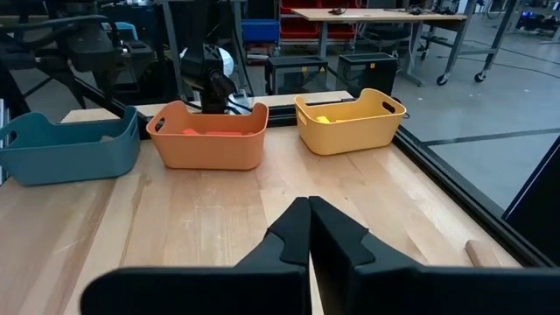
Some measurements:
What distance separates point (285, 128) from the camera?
0.65 meters
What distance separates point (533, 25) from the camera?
4.95 meters
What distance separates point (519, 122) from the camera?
2.57 meters
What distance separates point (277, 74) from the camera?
2.31 meters
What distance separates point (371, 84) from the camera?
2.43 meters
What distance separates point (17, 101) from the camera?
0.50 meters
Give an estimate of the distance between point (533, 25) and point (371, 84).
4.77 meters
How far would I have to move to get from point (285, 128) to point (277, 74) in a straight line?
1.77 meters
